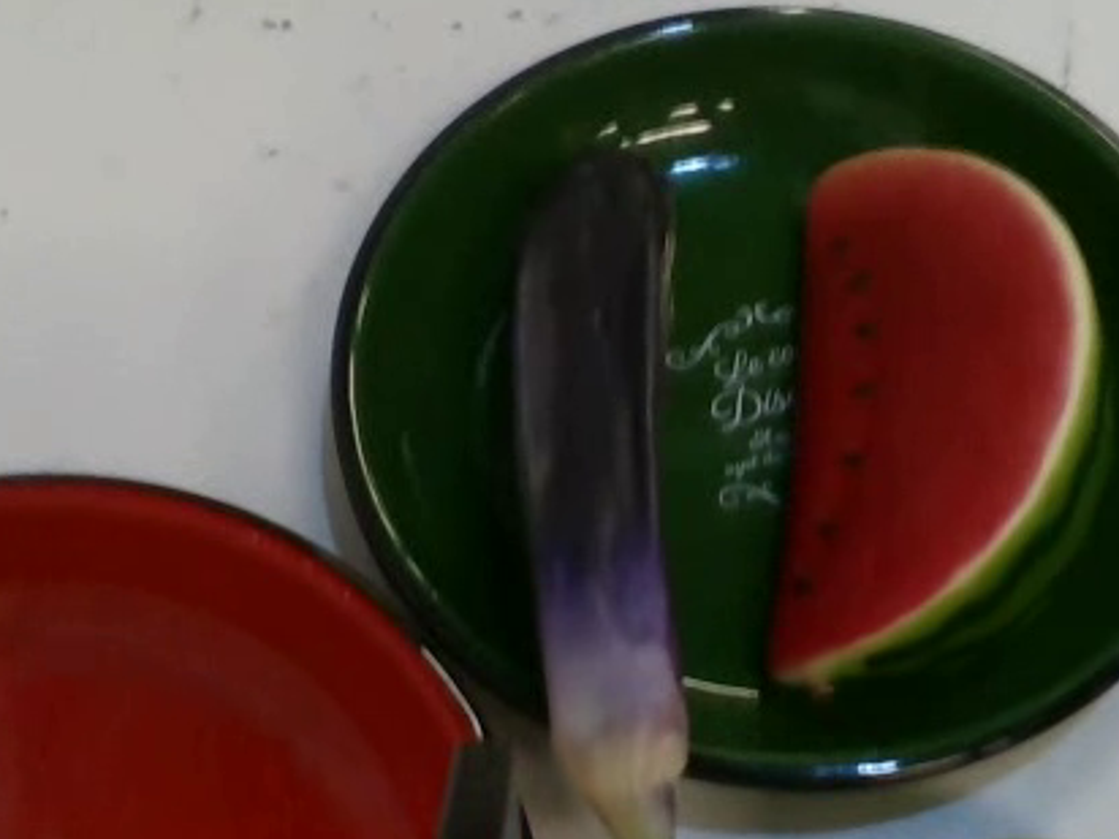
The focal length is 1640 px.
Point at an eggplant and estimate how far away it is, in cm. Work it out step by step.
Position in the image: (596, 498)
Edge pixels: (525, 520), (658, 516)
Span in pixels = sqrt((658 - 525)^2 + (520 - 516)^2) = 133 px
True span: about 3.0 cm
Distance = focal length * true span / span in pixels = 1640 * 3.0 / 133 = 37.0 cm
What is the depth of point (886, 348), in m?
0.41
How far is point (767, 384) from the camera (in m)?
0.43
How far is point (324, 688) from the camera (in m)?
0.38
